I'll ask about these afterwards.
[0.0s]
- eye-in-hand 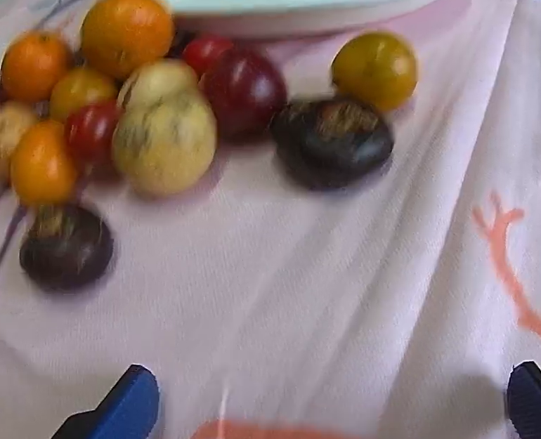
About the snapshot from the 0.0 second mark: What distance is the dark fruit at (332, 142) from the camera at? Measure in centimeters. 15.3
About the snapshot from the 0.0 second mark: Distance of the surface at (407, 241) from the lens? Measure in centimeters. 14.0
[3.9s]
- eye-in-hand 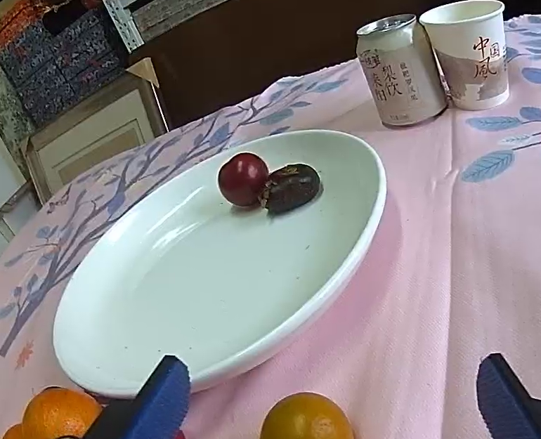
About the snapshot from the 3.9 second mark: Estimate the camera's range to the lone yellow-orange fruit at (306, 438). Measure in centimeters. 14.2
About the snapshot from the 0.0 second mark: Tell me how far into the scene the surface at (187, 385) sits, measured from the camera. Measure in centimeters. 12.3
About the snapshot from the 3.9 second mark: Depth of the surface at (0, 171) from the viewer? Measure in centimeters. 139.9
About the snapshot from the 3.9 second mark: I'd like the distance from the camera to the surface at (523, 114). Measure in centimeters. 28.5
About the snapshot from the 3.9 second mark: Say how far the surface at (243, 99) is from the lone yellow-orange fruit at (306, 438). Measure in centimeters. 114.4
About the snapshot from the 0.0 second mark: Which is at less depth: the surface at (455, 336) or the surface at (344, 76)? surface at (455, 336)
